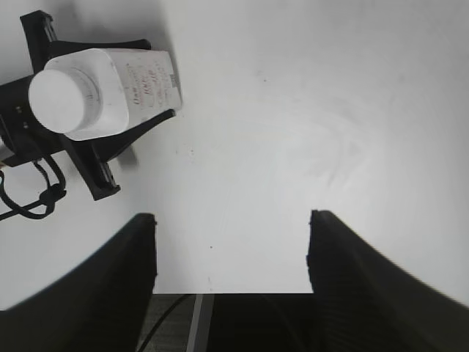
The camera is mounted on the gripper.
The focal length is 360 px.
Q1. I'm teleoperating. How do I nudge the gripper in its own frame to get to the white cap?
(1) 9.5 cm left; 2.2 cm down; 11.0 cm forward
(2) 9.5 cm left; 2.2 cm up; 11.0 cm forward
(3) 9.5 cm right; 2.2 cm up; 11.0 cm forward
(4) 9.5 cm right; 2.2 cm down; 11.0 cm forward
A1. (2)

